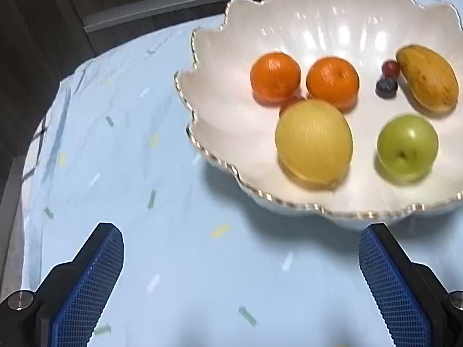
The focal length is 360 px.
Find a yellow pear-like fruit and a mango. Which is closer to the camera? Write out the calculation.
Yellow pear-like fruit: at (313, 142), depth ≈ 23.8 cm
Mango: at (428, 86), depth ≈ 27.7 cm
Comparison: 23.8 < 27.7
Answer: yellow pear-like fruit
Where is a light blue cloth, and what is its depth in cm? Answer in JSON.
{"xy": [139, 179], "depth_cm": 29.3}
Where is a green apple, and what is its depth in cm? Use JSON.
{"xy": [407, 145], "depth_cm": 23.4}
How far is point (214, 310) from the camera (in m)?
0.22
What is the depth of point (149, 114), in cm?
34.6
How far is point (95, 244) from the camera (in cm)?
9.5
